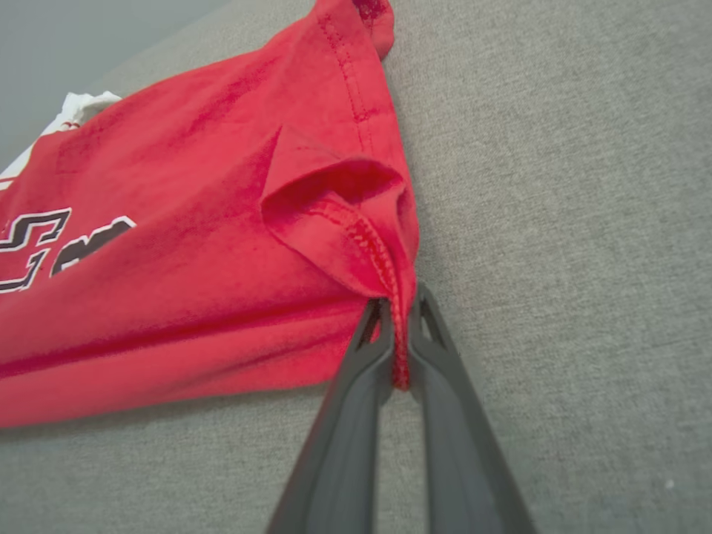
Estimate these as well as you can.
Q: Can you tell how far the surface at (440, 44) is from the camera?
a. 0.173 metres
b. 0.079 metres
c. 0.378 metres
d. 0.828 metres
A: a.
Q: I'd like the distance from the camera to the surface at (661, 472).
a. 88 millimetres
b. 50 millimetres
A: a.
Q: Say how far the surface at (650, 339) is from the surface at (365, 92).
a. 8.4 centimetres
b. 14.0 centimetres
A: b.
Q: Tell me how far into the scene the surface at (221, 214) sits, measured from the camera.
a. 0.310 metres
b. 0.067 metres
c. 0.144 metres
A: c.
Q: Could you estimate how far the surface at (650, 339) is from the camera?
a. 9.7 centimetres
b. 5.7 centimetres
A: a.
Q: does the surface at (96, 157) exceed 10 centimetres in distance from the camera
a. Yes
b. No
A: a.
